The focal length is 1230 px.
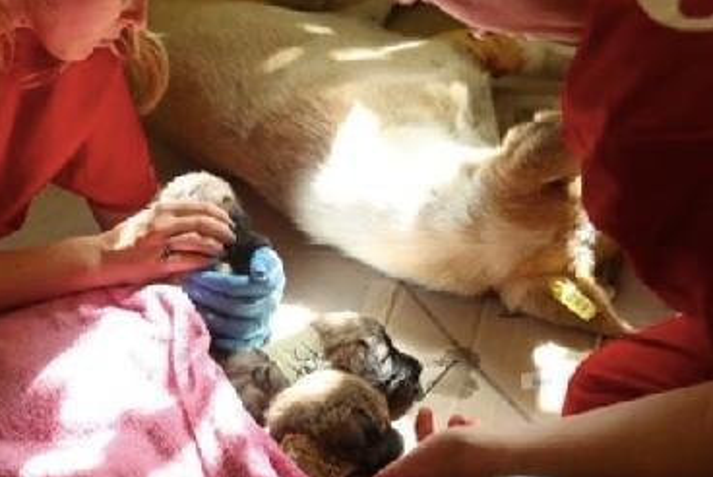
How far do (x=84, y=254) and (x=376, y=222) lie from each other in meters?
0.31

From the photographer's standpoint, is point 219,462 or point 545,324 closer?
point 219,462

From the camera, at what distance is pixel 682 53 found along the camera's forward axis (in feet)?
2.02

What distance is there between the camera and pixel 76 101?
48.6 inches

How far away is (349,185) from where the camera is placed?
1.31 meters

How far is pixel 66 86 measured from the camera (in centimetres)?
121

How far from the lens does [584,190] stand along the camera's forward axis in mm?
719

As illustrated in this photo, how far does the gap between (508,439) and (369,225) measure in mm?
452

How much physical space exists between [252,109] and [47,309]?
40 centimetres

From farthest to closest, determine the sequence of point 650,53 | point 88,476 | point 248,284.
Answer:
point 248,284 > point 88,476 > point 650,53

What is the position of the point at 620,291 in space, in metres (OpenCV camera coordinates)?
(0.27, 0.05, 1.29)

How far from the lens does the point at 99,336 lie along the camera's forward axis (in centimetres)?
112

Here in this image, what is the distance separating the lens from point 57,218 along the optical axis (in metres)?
1.55

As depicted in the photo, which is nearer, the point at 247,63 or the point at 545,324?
the point at 545,324

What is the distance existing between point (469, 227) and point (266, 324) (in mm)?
224

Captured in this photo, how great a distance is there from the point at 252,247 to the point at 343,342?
0.15 metres

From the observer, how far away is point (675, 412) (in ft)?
2.64

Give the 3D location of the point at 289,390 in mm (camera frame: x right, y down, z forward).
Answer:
(-59, 134, 1091)

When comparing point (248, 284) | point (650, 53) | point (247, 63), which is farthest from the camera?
point (247, 63)

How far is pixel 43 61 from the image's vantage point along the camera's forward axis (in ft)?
3.83

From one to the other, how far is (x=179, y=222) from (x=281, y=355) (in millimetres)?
166

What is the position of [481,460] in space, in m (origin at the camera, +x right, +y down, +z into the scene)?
(0.09, 0.16, 0.89)

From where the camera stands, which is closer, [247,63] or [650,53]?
[650,53]
